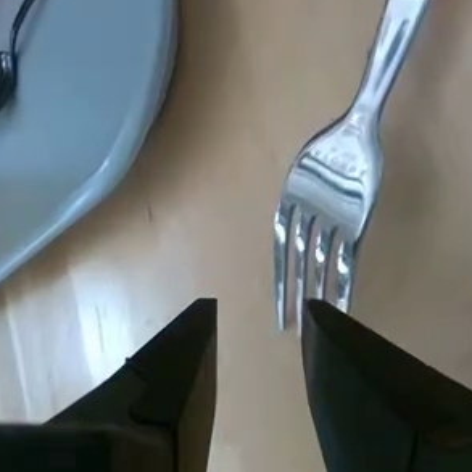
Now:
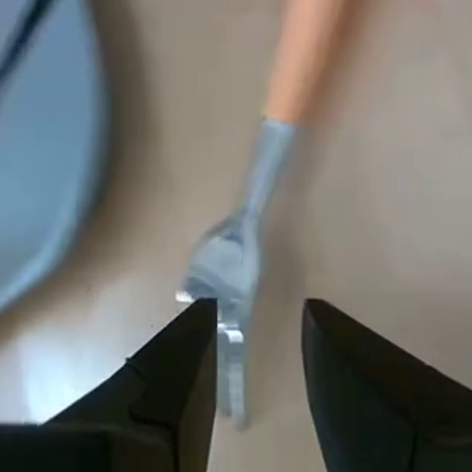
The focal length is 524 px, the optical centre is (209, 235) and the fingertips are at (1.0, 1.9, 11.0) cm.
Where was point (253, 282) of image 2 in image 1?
[367, 196]
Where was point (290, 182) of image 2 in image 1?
[416, 70]
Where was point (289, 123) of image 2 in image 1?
out of view
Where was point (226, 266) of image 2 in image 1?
[330, 179]
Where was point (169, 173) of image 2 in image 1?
[249, 72]
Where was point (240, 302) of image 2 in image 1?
[348, 222]
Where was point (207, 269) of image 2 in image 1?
[305, 185]
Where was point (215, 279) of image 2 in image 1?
[316, 196]
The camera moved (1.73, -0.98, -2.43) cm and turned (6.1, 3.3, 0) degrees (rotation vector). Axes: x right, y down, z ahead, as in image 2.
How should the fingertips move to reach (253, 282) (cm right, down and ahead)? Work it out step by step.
Match in image 1: (367, 196)
Lens distortion: small
Without the rotation = (367, 196) rotated by (-6.1, -3.3, 0) degrees = (334, 252)
Shift in x = 334 - 253 = 81 px
Pixels from centre = 334 - 209 = 125 px
Depth = (focal length × move right - pixels from centre × move ahead) / shift = (524 × 1.73 - 125 × (-2.43)) / 81 = (906.52 - (-303.75)) / 81 = 1210.27 / 81 = 14.9 cm
Right of the camera = (x - centre x) × depth / focal length = (253 - 209) × 14.9 / 524 = 1.3 cm
Down from the camera = (y - centre y) × depth / focal length = (282 - 235) × 14.9 / 524 = 1.3 cm
Offset = (right, down, depth) - fingertips = (1.3, 1.3, 14.9) - (1.0, 1.9, 11.0) = (0.3, -0.6, 3.9) cm
Would closing now pinch that exact spot? no
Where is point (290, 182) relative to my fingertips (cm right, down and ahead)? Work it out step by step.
Match in image 1: (416, 70)
Lens distortion: small
Without the rotation = (416, 70) rotated by (-6.1, -3.3, 0) degrees = (377, 132)
Shift in x = 377 - 290 = 87 px
Pixels from centre = 377 - 209 = 168 px
Depth = (focal length × move right - pixels from centre × move ahead) / shift = (524 × 1.73 - 168 × (-2.43)) / 87 = (906.52 - (-408.24)) / 87 = 1314.76 / 87 = 15.1 cm
Right of the camera = (x - centre x) × depth / focal length = (290 - 209) × 15.1 / 524 = 2.3 cm
Down from the camera = (y - centre y) × depth / focal length = (182 - 235) × 15.1 / 524 = -1.5 cm
Offset = (right, down, depth) - fingertips = (2.3, -1.5, 15.1) - (1.0, 1.9, 11.0) = (1.3, -3.4, 4.1) cm
Would closing now pinch that exact spot? no
